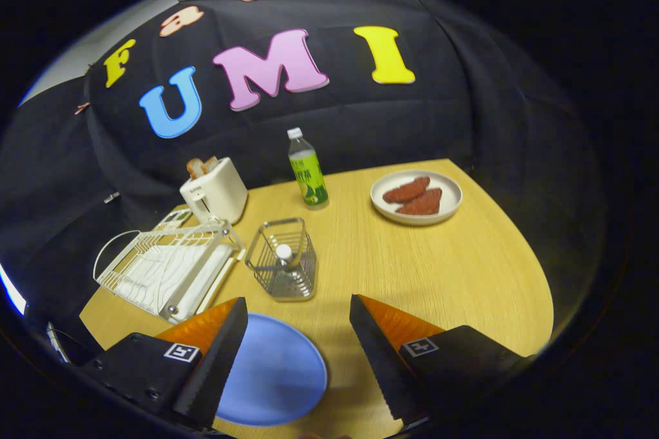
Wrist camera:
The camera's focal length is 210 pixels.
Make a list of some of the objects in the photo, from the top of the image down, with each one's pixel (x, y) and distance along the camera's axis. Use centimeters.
- blue letter U: [152, 102], 57.5 cm
- green tea bottle: [302, 156], 41.6 cm
- bread slice: [195, 167], 53.3 cm
- brown meat piece: [406, 192], 40.3 cm
- white toaster: [221, 192], 49.7 cm
- white bowl: [451, 199], 34.3 cm
- brown meat piece: [428, 203], 34.8 cm
- white dish rack: [173, 273], 41.6 cm

